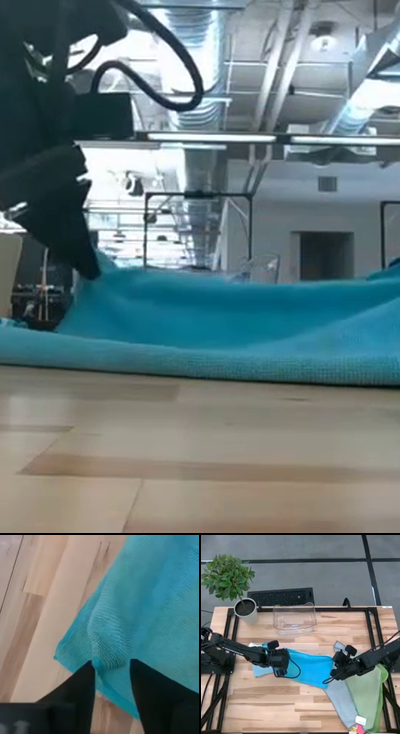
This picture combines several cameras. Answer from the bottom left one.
Do you know how far the fingertips are from the teal towel near (107,648) in millimeters? A rough figure will do.
approx. 28 millimetres
